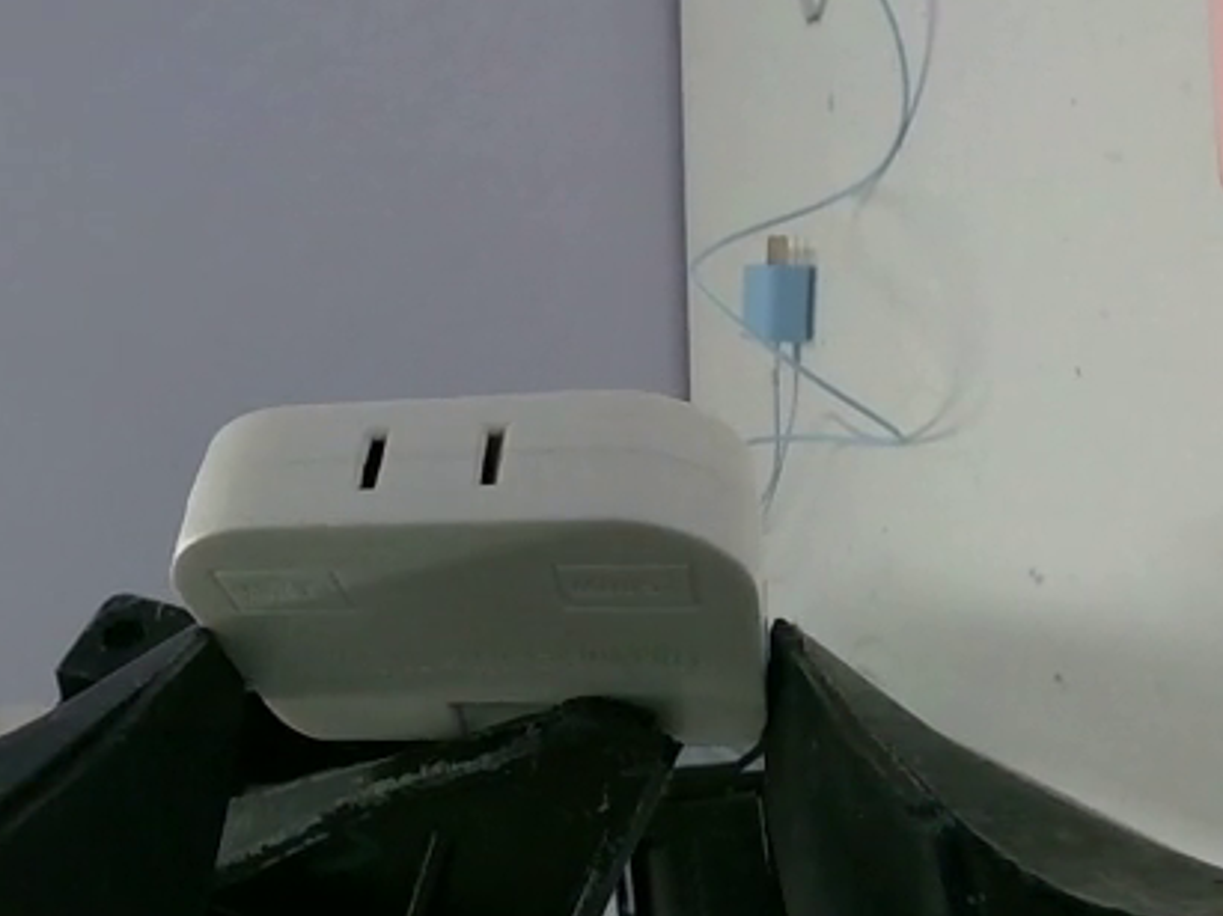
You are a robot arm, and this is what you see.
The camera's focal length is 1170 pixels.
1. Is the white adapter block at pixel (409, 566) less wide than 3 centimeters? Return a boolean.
false
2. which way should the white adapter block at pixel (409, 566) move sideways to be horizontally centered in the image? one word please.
right
